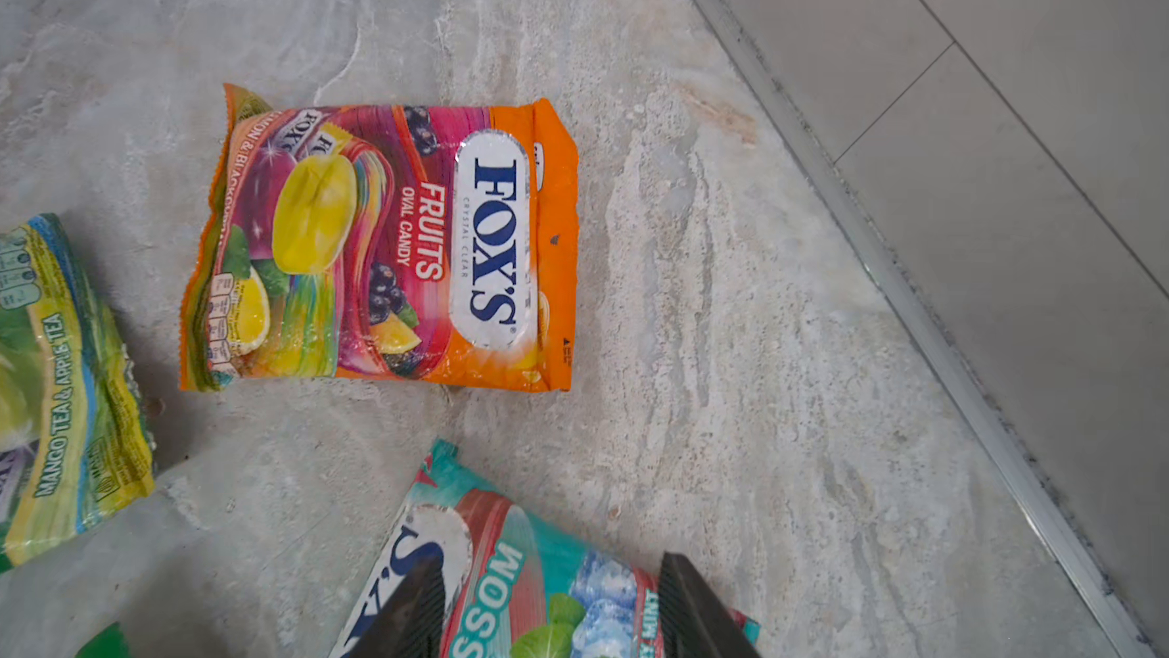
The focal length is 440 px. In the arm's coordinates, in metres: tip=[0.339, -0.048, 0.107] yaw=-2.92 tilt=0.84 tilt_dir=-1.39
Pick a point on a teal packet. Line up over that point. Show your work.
Teal packet: at (540, 628)
Spot straight below the gripper: (532, 554)
Offset right in the picture ≈ 0.002 m
Offset up in the picture ≈ -0.022 m
Picture right, in the arm's axes = (cos(yaw), sin(yaw)) = (cos(-2.92), sin(-2.92)) = (-0.976, -0.220)
Picture up, in the arm's axes = (-sin(yaw), cos(yaw)) = (0.220, -0.976)
Move = offset right × picture right + offset up × picture up = 0.002 × (-0.976, -0.220) + (-0.022) × (0.220, -0.976) = (-0.007, 0.021) m
Goal = tip + move = (0.339, -0.048) + (-0.007, 0.021) = (0.332, -0.027) m
Length of the move = √((-0.007)² + 0.021²) = 0.022 m
Lined up to begin with (within 0.02 m)? 0.022 ≥ 0.02, so no
